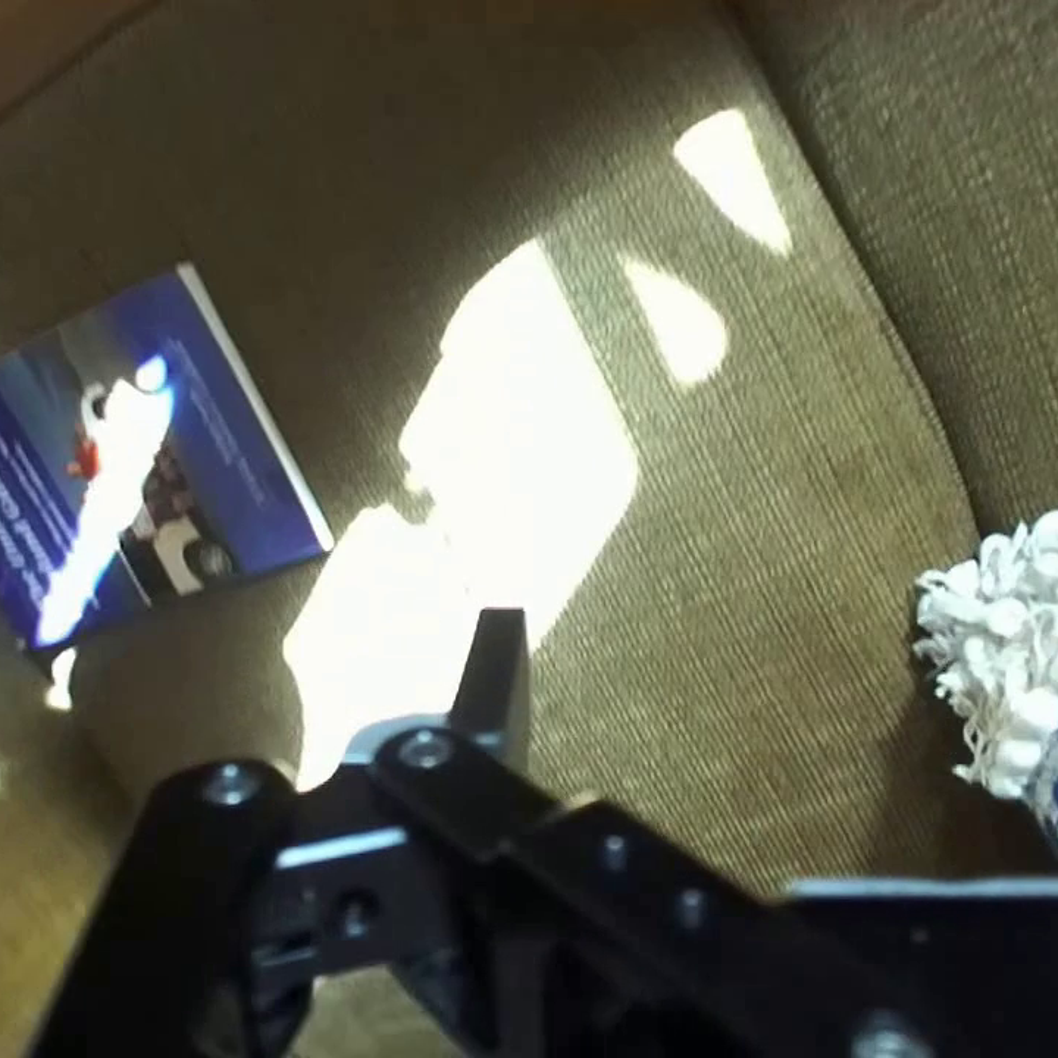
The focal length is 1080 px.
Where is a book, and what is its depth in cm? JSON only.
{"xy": [97, 460], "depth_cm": 57.3}
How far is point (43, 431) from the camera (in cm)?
57.5
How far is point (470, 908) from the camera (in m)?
0.100
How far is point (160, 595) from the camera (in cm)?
59.4
